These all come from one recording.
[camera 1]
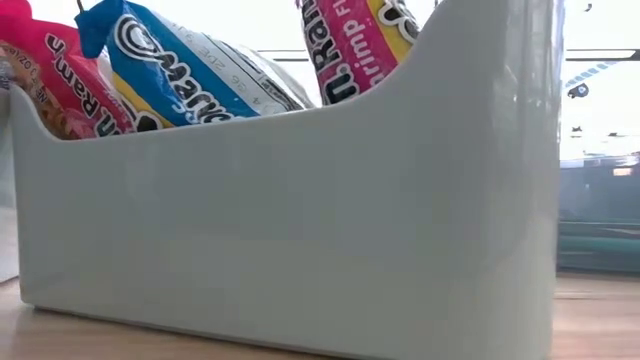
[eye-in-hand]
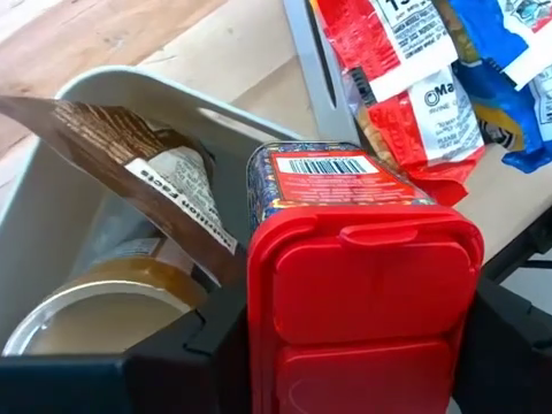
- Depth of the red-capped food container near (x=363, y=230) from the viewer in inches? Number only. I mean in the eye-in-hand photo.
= 2.5
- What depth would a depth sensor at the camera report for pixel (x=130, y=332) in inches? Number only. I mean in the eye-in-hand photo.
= 4.4
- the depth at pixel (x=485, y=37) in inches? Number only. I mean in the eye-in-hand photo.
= 4.8
